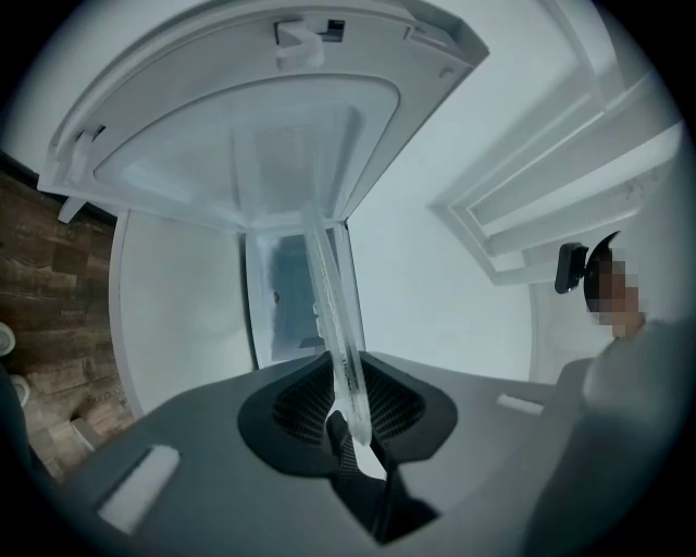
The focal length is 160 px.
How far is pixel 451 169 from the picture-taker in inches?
20.78

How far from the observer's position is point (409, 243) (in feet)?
2.491

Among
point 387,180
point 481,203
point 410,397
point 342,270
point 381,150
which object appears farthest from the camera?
point 481,203

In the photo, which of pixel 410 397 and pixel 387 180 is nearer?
pixel 410 397

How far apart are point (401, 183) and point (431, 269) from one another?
0.425 meters

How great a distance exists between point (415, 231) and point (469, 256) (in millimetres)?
377

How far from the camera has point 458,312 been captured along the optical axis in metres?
0.743

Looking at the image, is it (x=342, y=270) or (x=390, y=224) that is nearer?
(x=342, y=270)

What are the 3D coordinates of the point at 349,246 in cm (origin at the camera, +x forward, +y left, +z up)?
(36.2, -1.2, 6.5)

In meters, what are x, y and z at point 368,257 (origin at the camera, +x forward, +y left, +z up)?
(0.715, -0.104, 0.080)

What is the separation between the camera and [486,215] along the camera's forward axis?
83.2 cm

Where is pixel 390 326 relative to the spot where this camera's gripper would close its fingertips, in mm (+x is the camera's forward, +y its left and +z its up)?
(571, -193, -170)

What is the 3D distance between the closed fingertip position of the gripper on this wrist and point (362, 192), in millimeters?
156

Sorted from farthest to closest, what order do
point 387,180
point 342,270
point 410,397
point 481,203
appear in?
point 481,203, point 387,180, point 342,270, point 410,397

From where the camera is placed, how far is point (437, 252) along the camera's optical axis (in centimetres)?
77.8

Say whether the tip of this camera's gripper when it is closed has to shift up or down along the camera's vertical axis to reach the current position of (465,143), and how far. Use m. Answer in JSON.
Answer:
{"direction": "up", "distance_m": 0.497}

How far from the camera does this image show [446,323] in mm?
724

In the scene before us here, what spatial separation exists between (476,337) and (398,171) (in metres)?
0.929

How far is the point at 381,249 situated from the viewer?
28.74 inches

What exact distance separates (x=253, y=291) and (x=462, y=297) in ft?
3.061

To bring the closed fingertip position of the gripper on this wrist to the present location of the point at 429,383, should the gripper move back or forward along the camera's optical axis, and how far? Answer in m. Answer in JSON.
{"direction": "back", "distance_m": 0.050}

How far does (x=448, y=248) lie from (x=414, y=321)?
0.438 m

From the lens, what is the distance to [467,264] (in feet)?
2.625

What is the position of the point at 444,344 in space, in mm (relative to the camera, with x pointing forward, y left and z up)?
(706, -492, -340)

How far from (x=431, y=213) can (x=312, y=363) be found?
0.962 m

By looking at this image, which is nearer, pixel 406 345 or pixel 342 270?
pixel 342 270

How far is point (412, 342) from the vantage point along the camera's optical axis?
685mm
